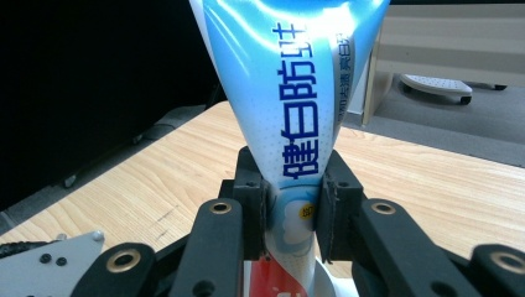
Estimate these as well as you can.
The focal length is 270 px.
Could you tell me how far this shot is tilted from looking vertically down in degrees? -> Around 56°
